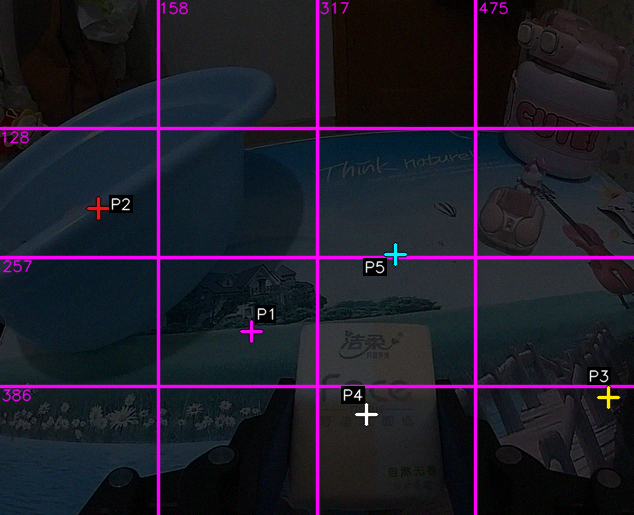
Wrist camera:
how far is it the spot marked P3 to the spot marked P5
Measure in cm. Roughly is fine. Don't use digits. fifteen centimetres
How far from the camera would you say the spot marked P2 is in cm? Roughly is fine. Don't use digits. ten centimetres
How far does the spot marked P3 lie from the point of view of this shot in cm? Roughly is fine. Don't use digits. twelve centimetres
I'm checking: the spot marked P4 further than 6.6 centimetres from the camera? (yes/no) yes
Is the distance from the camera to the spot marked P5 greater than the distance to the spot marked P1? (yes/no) yes
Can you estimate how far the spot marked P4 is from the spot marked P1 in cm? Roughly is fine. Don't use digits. nine centimetres
